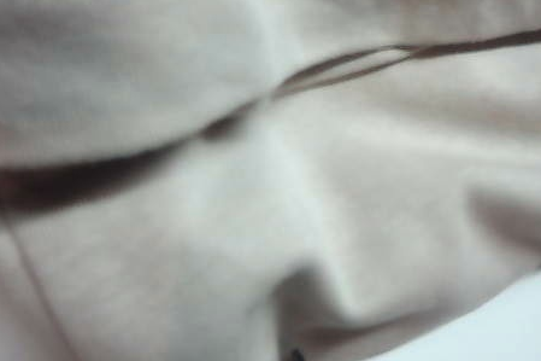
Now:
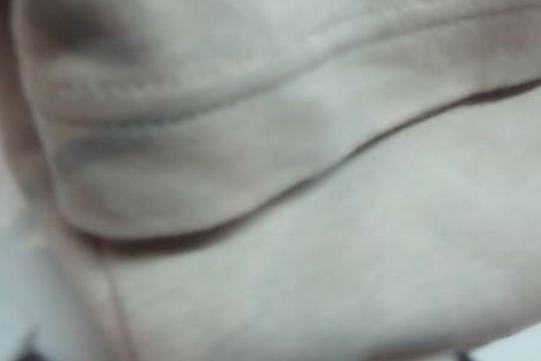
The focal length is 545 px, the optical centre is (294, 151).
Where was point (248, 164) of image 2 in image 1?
moved
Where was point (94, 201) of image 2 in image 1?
moved
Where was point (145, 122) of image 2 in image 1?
moved
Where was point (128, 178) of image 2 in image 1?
moved
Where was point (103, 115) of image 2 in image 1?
moved
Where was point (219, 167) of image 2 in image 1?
moved
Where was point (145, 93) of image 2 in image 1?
moved
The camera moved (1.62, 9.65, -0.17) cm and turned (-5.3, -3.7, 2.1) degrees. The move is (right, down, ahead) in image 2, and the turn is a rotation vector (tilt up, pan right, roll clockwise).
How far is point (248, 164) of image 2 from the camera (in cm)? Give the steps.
In image 1: it moved, so can't triangulate
Depth: about 8.4 cm
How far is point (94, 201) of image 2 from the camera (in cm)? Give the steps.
In image 1: it moved, so can't triangulate
Depth: about 7.6 cm
